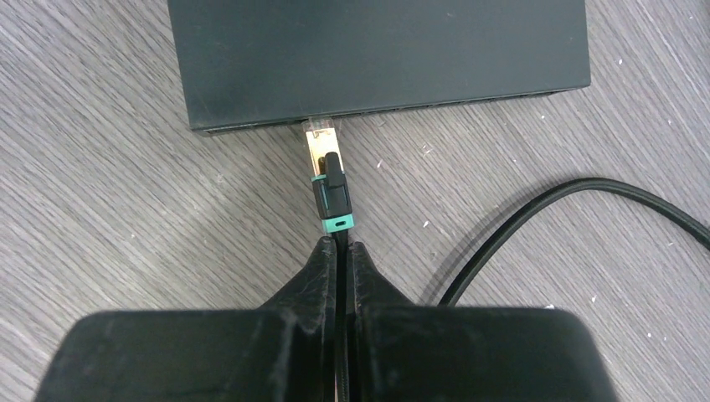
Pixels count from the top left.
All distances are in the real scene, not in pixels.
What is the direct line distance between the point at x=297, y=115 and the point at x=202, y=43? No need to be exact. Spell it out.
four centimetres

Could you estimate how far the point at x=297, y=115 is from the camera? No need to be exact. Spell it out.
twelve centimetres

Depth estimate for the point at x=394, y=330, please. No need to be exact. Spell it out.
three centimetres

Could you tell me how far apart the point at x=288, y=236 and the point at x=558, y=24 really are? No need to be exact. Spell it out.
fourteen centimetres

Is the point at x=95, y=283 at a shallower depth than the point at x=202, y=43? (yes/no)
no

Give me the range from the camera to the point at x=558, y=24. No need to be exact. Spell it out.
fourteen centimetres

